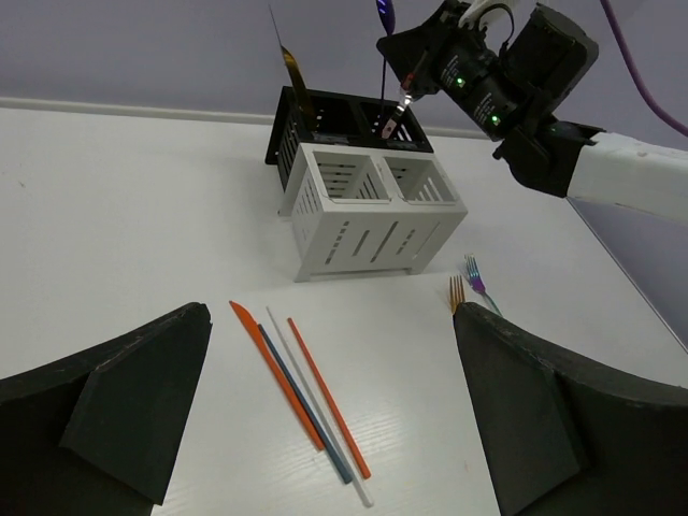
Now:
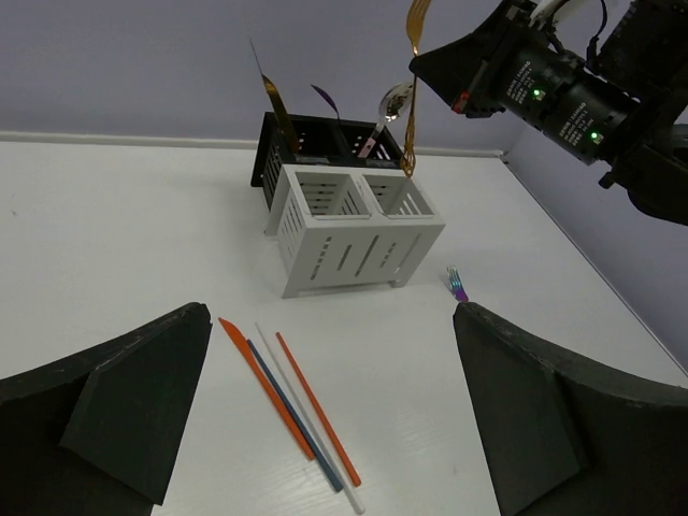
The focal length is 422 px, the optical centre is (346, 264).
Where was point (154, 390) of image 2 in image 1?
on the gripper
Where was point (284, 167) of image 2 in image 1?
[301, 145]
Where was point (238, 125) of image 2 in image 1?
[254, 98]
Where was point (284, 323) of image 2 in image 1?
[296, 308]
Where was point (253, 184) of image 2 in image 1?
[267, 161]
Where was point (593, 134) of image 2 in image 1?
moved
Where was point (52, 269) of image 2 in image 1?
[60, 244]
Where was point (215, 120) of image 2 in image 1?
[230, 93]
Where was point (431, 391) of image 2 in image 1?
[444, 384]
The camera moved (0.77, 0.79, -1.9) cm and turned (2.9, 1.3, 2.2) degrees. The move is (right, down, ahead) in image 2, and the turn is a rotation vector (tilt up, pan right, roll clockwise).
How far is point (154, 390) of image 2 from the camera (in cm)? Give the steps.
In image 1: it moves with the camera, so can't triangulate
Estimated depth ≈ 10.8 cm
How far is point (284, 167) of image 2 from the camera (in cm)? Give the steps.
In image 1: (301, 145)
Lens distortion: small
Without the rotation = (301, 145) rotated by (-2.9, -1.3, -2.2) degrees = (288, 169)
Parallax in x = 288 - 284 = 4 px, too small to triangulate
Estimated depth ≈ 49.9 cm
